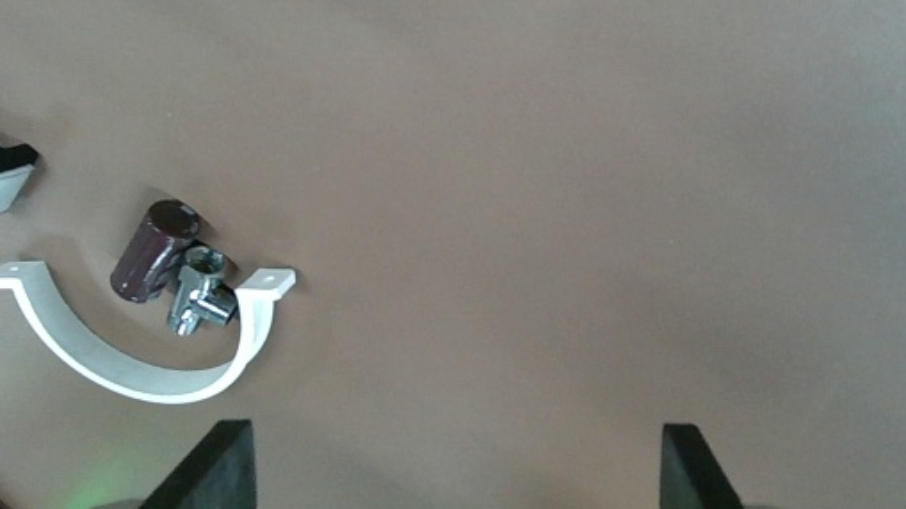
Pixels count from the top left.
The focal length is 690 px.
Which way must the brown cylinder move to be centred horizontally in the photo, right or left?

right

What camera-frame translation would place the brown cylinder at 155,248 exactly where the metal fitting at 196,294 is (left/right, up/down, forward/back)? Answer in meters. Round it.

0.01 m right, then 0.03 m down, then 0.02 m forward

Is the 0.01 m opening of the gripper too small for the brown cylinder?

yes

